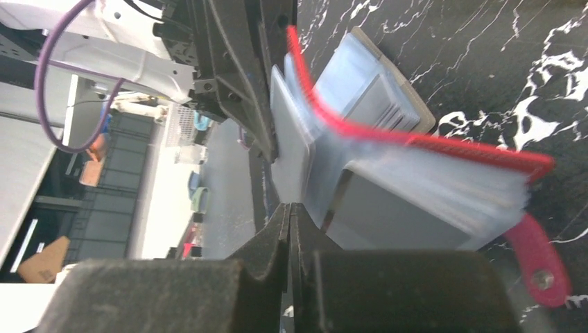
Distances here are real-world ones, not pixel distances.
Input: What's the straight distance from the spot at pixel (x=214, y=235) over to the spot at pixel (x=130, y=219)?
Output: 6.1 feet
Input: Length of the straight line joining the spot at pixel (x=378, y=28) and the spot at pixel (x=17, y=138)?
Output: 11.0 feet
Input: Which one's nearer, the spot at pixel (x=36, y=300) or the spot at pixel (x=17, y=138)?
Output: the spot at pixel (x=36, y=300)
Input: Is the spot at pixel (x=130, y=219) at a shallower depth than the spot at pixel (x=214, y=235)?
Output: no
